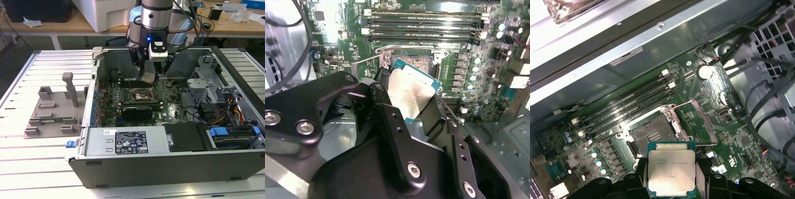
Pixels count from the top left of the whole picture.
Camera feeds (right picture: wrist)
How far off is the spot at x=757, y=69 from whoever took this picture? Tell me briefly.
The camera is 26.4 centimetres from the spot at x=757, y=69.
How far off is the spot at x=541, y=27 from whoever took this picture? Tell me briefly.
The camera is 26.7 centimetres from the spot at x=541, y=27.
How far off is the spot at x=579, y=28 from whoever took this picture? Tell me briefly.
The camera is 27.0 centimetres from the spot at x=579, y=28.
